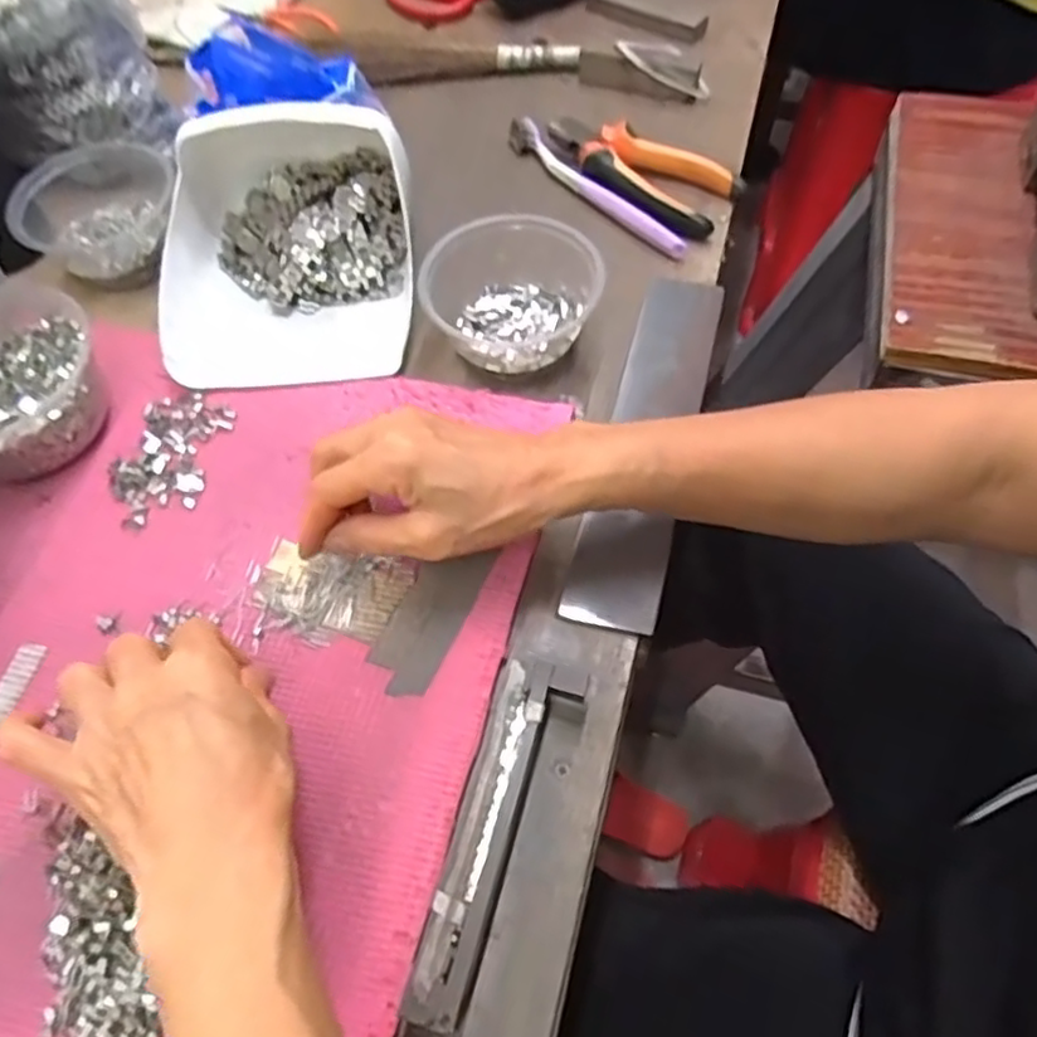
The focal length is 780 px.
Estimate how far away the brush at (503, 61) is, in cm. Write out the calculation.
Edges: (313, 42), (695, 98)
Actual span across the view ~ 31.9 cm
Span in pixels = sqrt((695 - 313)**2 + (98 - 42)**2) = 386 px
Distance from the camera = focal length * actual span / span in pixels = 780 * 31.9 / 386 = 64.5 cm
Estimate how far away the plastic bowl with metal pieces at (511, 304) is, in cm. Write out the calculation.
Edges: (417, 293), (602, 293)
Actual span across the view ~ 11.4 cm
Span in pixels = 602 - 417 = 185 px
Distance from the camera = focal length * actual span / span in pixels = 780 * 11.4 / 185 = 48.1 cm
